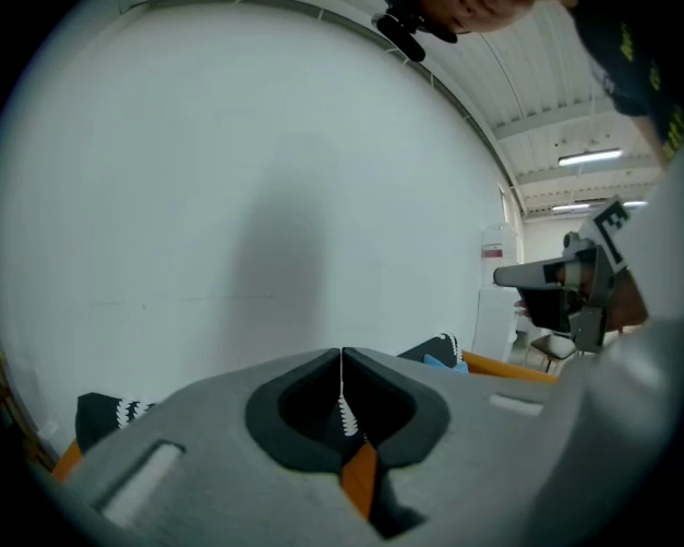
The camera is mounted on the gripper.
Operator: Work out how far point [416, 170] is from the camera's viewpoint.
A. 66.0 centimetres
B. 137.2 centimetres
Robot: A
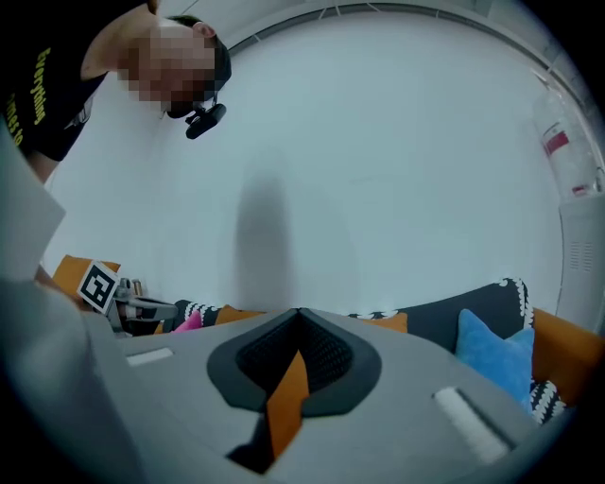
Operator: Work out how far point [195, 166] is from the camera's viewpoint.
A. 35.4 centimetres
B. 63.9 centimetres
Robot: B
